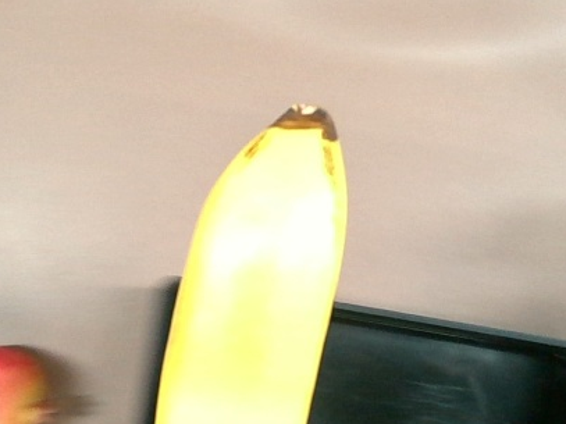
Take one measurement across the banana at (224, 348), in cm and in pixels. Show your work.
Physical span ≈ 3.4 cm
Opposite edges: (169, 339), (318, 366)
Span in pixels = sqrt((318 - 169)^2 + (366 - 339)^2) = 151 px
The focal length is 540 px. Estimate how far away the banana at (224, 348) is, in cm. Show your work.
Distance = focal length * physical span / span in pixels = 540 * 3.4 / 151 = 12.2 cm
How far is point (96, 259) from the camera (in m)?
0.427
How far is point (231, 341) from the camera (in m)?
0.117
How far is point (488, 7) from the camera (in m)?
0.431
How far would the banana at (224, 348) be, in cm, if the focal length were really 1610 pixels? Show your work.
Distance = focal length * physical span / span in pixels = 1610 * 3.4 / 151 = 36.3 cm
